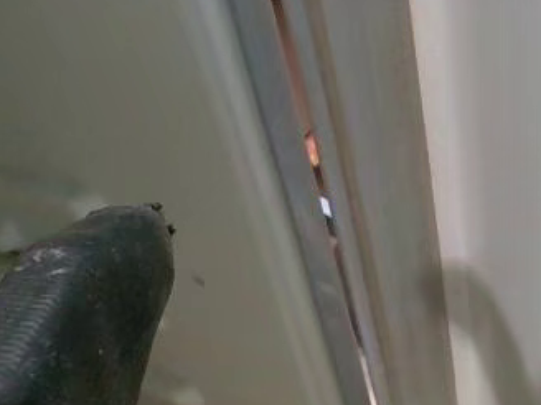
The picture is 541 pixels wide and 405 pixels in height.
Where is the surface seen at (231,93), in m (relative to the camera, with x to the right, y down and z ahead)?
(-0.011, -0.033, 0.203)

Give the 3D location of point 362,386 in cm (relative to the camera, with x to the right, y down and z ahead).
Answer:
(3.9, 7.8, 28.4)

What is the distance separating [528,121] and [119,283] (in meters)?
0.12

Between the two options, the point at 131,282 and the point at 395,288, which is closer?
the point at 131,282

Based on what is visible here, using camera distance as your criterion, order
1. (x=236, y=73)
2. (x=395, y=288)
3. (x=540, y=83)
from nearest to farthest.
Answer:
(x=540, y=83)
(x=236, y=73)
(x=395, y=288)

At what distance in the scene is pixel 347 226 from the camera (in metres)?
0.23

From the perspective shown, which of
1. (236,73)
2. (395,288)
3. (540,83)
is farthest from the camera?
(395,288)

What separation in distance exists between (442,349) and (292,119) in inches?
4.35

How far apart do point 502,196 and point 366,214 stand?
4.7 cm

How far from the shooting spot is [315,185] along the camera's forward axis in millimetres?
220

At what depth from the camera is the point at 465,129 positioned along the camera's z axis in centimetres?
18.3

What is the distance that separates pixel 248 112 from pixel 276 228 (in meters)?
0.05

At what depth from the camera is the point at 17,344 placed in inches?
2.59

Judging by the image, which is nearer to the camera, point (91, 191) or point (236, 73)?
point (236, 73)

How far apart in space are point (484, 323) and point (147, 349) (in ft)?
0.54

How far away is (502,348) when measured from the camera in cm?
23.3

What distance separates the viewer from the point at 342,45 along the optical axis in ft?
0.59

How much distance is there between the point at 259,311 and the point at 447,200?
10.3 centimetres

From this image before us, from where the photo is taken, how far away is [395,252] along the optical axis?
0.748 ft

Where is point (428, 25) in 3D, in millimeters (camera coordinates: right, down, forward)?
(40, -45, 168)

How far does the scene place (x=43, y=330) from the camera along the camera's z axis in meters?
0.07

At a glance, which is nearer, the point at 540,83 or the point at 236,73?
the point at 540,83

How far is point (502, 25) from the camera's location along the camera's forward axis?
157mm
